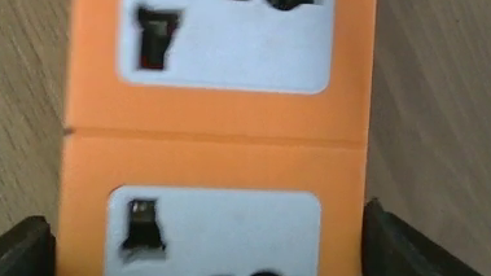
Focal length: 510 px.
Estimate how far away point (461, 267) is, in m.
0.069
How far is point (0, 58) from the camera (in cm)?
10.4
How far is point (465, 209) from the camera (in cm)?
13.1
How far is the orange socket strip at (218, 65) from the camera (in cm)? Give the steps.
Real span ≈ 5.1 cm
Edges: (69, 57), (371, 74)
Span in the image = √((371 - 69)² + (74 - 57)²) = 302 px
Distance = focal length · real span / span in the image = 510 · 5.1 / 302 = 8.6 cm
